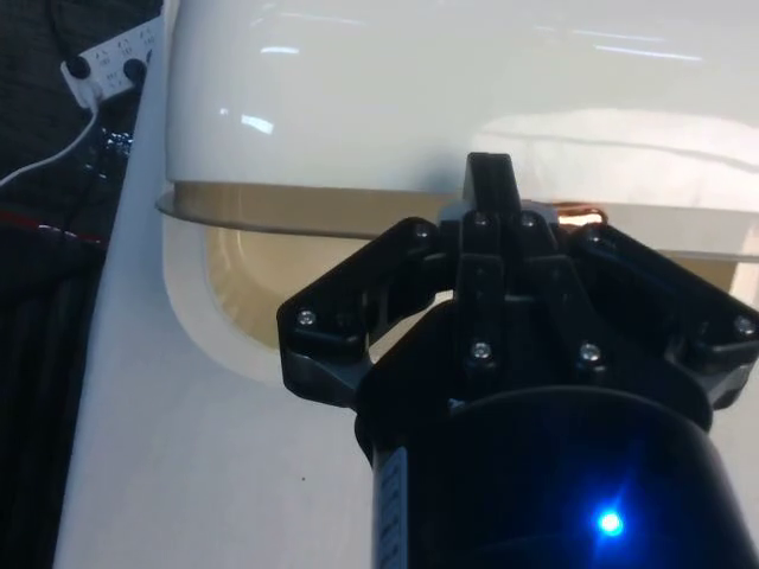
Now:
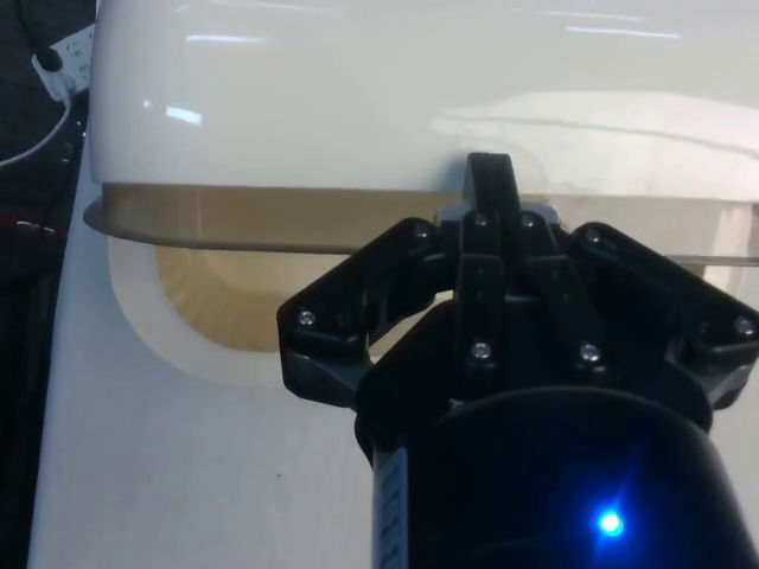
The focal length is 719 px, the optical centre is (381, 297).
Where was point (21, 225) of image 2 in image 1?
[43, 229]
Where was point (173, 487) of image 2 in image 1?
[200, 483]
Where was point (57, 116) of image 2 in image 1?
[83, 123]
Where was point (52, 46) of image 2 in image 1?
[82, 54]
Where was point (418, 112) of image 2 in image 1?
[475, 121]
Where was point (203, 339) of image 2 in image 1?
[247, 335]
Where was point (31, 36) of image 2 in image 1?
[61, 43]
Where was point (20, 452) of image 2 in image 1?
[32, 452]
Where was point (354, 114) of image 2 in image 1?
[416, 121]
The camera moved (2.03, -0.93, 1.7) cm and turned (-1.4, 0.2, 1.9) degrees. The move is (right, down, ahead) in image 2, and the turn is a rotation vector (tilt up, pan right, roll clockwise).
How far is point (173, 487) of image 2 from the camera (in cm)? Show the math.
Same point in image 1: (200, 483)
Lens distortion: small
Without the rotation = (200, 483) rotated by (1.4, -0.2, -1.9) degrees = (204, 470)
Parallax in x = 204 − 173 = 31 px
Pixels from centre = 204 − 381 = -177 px
Depth = (focal length × move right − pixels from centre × move ahead) / parallax = (719 × 2.03 − (-177) × 1.7) / 31 = (1459.57 − (-300.9)) / 31 = 1760.47 / 31 = 56.8 cm
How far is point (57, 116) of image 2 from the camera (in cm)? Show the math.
Same point in image 1: (83, 123)
Lens distortion: small
Without the rotation = (83, 123) rotated by (1.4, -0.2, -1.9) degrees = (72, 114)
Parallax in x = 72 − 57 = 15 px
Pixels from centre = 72 − 381 = -309 px
Depth = (focal length × move right − pixels from centre × move ahead) / parallax = (719 × 2.03 − (-309) × 1.7) / 15 = (1459.57 − (-525.3)) / 15 = 1984.87 / 15 = 132.3 cm
